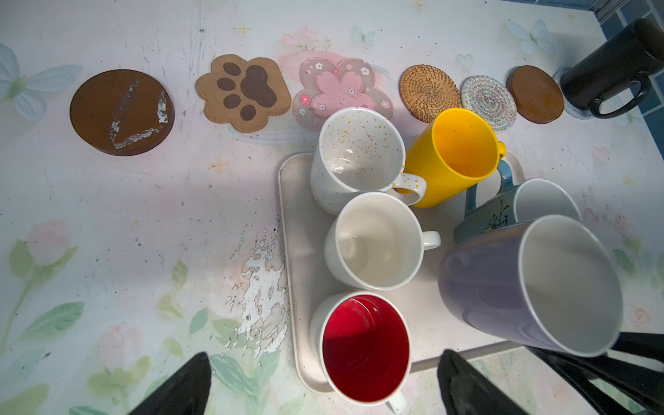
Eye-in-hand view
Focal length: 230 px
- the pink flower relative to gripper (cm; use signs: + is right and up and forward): 2, 9, 34
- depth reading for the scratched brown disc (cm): 28
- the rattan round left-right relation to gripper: right
